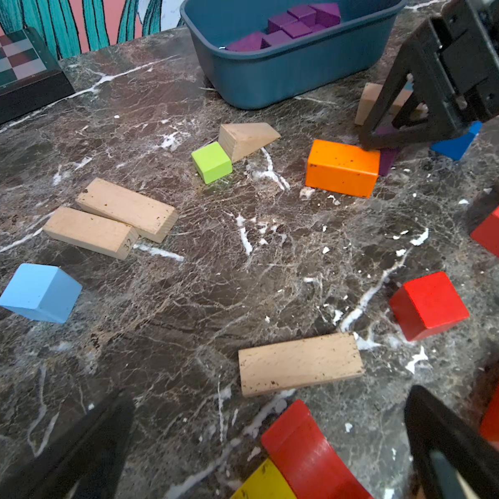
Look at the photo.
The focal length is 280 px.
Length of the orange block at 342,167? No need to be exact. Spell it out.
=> Six centimetres.
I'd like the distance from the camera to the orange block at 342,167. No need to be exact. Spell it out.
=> Twenty-three centimetres.
